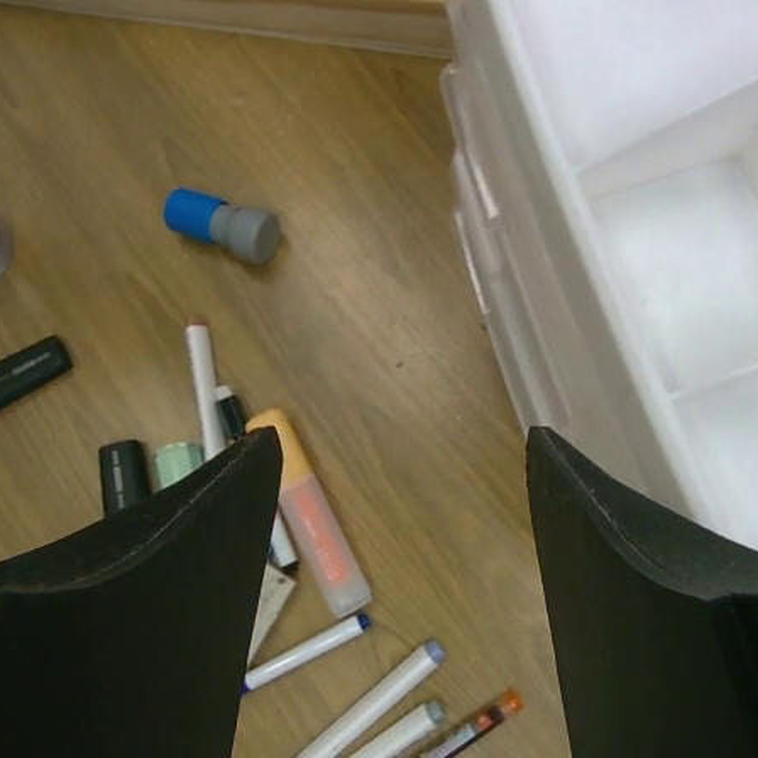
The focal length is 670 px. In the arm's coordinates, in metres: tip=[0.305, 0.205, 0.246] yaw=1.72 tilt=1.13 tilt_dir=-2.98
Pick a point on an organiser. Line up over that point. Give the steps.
Organiser: at (730, 148)
Where the gripper would land: (433, 495)
Error right in the picture ≈ 0.091 m
Error up in the picture ≈ 0.083 m
Picture right, in the arm's axes = (cos(yaw), sin(yaw)) = (cos(1.72), sin(1.72)) = (-0.149, 0.989)
Picture up, in the arm's axes = (-sin(yaw), cos(yaw)) = (-0.989, -0.149)
Move = error right · picture right + error up · picture up = 0.091 · (-0.149, 0.989) + 0.083 · (-0.989, -0.149) = (-0.096, 0.078) m
Target = tip + move = (0.305, 0.205) + (-0.096, 0.078) = (0.209, 0.283) m
Distance to move = √((-0.096)² + 0.078²) = 0.124 m
Lined up before the move (within 0.02 m)? 0.124 ≥ 0.02, so no
